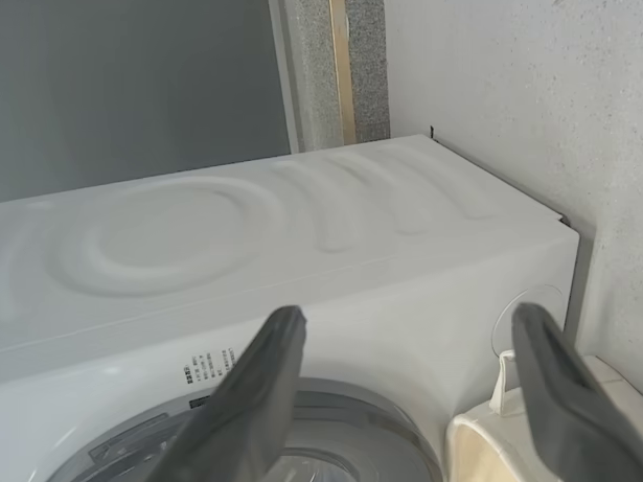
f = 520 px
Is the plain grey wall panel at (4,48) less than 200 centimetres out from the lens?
Yes
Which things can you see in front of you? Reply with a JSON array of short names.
["white front-loading washing machine", "cream container with a loop handle", "speckled white wall", "grey panel", "two dark gripper fingers"]
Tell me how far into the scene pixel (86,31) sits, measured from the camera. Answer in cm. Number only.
115.0
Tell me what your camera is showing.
Two dark gripper fingers are held in front of a white front-loading washing machine that stands beside a pale wall, with a cream container at the lower right.
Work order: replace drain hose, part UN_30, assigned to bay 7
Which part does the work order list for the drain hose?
Part UN_30
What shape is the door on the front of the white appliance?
The door is round.
